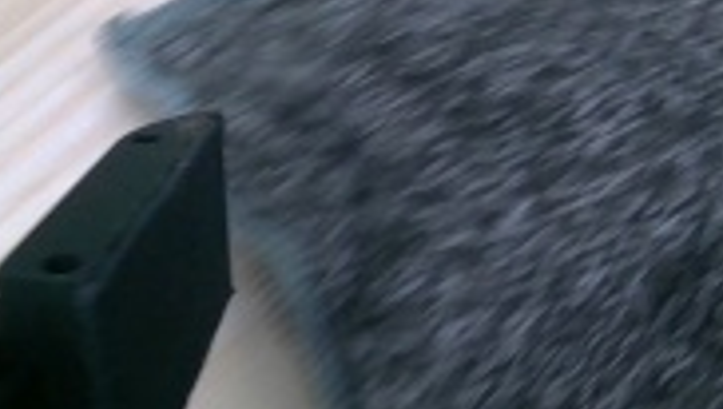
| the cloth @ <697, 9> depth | 159 millimeters |
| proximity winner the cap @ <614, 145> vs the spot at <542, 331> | Cap not visible |
